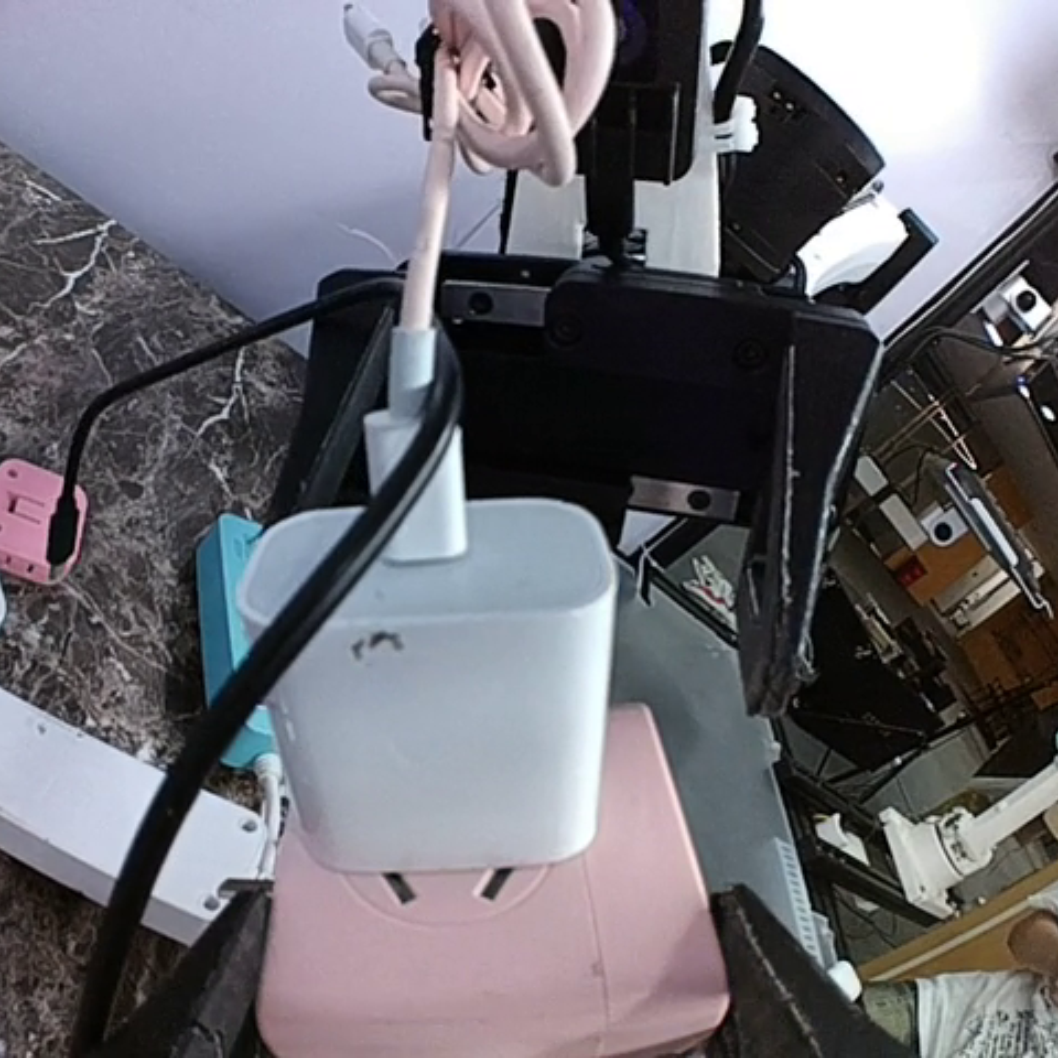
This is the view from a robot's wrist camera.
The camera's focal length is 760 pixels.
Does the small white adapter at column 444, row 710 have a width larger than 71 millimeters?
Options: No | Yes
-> No
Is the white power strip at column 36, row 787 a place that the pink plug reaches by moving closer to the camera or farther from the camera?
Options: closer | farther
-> closer
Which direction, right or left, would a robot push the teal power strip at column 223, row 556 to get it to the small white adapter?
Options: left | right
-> right
